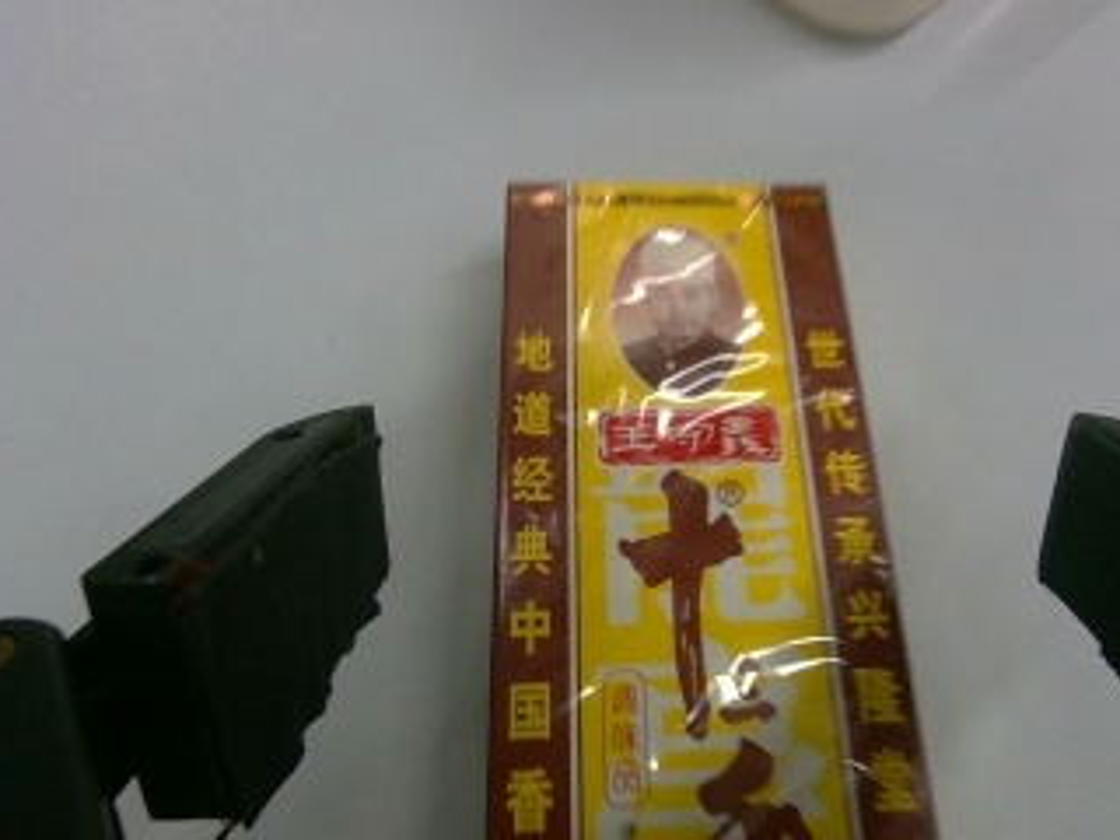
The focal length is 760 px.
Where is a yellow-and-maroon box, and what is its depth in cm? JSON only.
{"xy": [701, 708], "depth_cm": 10.1}
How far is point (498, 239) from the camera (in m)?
0.160
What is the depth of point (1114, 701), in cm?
12.7
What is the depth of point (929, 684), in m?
0.126
